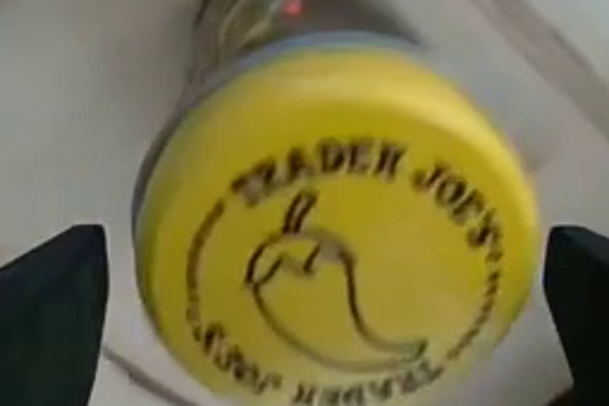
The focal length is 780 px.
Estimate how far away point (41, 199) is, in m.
0.211
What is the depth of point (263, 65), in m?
0.091
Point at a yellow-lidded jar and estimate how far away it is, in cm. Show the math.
Location: (335, 230)
Opposite edges: (155, 323), (452, 86)
Apparent span = √((452 - 155)² + (323 - 86)²) = 380 px
True span ≈ 4.5 cm
Distance from the camera = focal length · true span / apparent span = 780 · 4.5 / 380 = 9.2 cm
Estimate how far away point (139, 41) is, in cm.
19.5
